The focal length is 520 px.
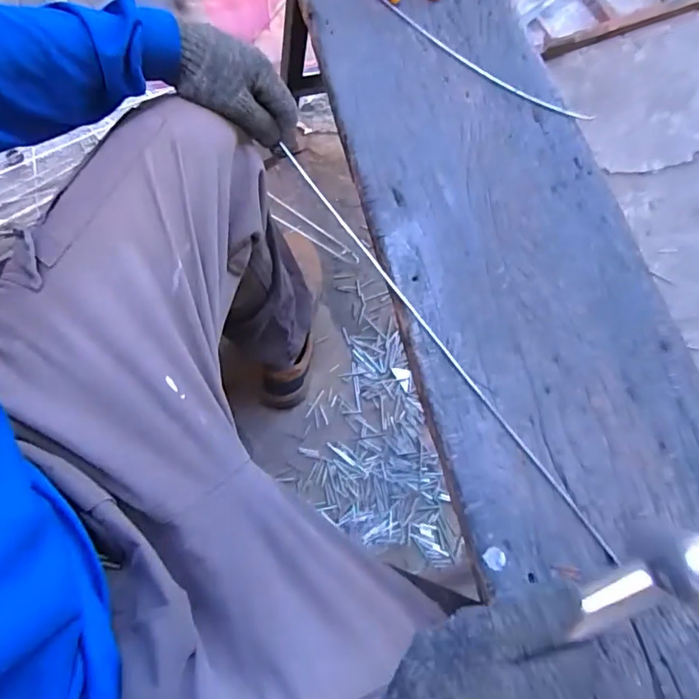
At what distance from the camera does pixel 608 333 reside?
481mm

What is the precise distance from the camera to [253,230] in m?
0.48

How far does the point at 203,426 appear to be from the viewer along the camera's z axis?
1.429 ft

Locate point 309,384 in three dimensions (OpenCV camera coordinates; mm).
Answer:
(-68, 45, 858)

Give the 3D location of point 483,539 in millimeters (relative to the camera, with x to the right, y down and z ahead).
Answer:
(105, 143, 442)

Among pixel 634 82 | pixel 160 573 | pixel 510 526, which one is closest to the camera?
pixel 160 573

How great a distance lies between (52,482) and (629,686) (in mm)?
441

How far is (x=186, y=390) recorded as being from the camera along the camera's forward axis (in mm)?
432

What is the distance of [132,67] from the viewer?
367mm

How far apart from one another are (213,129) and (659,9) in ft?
3.81

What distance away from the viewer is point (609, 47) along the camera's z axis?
3.395 ft

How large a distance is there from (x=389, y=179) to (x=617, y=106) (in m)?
0.79

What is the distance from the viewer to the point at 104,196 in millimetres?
401

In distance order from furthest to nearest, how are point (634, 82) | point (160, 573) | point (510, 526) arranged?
point (634, 82), point (510, 526), point (160, 573)

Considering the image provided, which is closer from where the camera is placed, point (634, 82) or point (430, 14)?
point (430, 14)

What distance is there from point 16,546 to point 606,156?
1094mm

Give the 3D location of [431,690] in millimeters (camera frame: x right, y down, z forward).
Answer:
(43, 177, 314)

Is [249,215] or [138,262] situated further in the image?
[249,215]

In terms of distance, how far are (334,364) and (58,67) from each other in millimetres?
602

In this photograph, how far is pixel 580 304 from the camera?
48.5cm

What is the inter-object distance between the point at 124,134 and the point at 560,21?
108.6 centimetres

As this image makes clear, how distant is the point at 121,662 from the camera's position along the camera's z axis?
384mm
